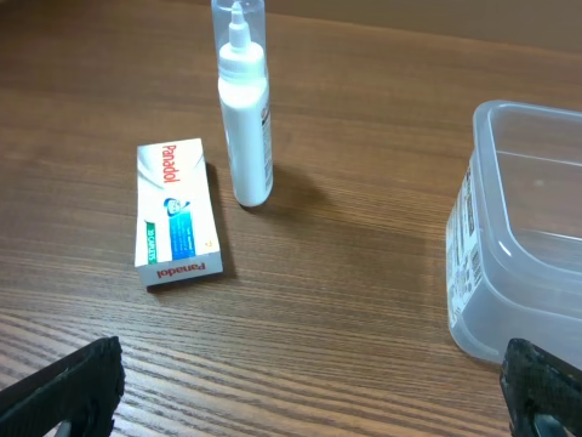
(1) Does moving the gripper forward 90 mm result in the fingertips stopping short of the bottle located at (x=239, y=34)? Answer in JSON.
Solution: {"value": true}
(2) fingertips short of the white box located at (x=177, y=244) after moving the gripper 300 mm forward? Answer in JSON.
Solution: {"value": false}
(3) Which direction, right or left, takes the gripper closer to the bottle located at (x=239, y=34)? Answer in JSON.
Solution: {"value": "left"}
